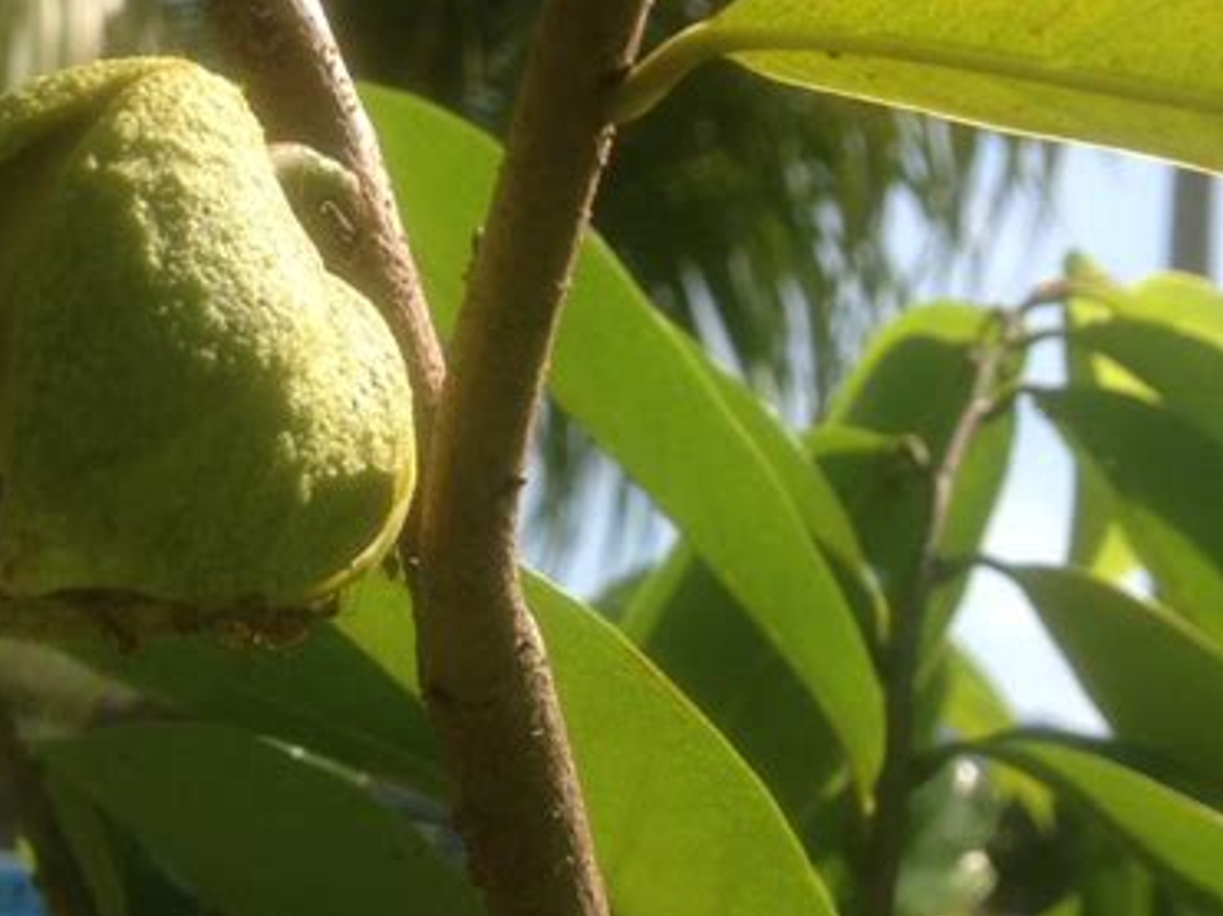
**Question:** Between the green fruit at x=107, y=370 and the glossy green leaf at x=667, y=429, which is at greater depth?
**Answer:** glossy green leaf

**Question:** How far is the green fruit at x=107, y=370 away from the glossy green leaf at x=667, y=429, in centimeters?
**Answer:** 10.8

